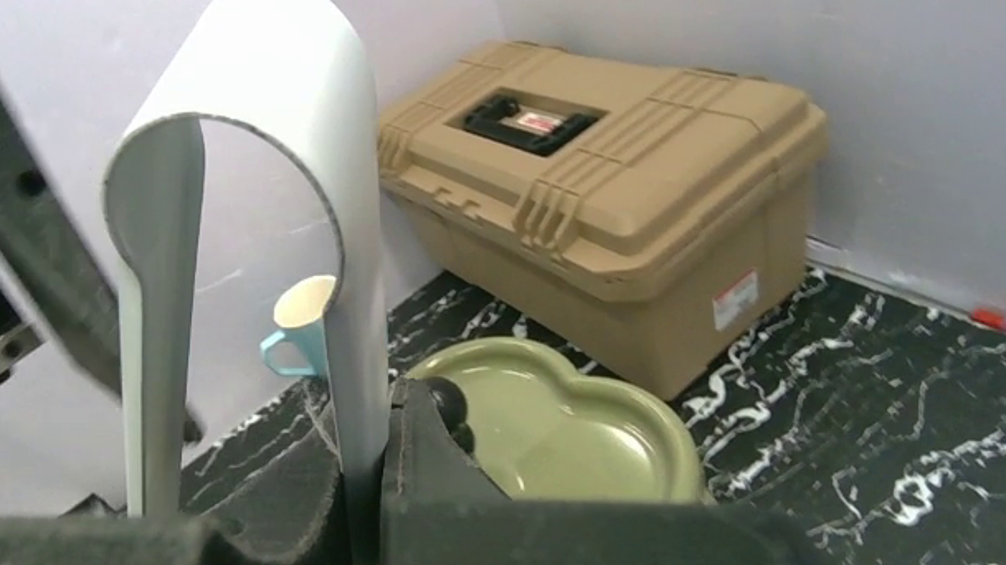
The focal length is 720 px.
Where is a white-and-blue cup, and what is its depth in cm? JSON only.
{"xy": [299, 306], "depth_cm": 78.7}
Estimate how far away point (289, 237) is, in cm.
85.7
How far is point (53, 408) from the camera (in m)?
0.79
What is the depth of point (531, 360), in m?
0.40
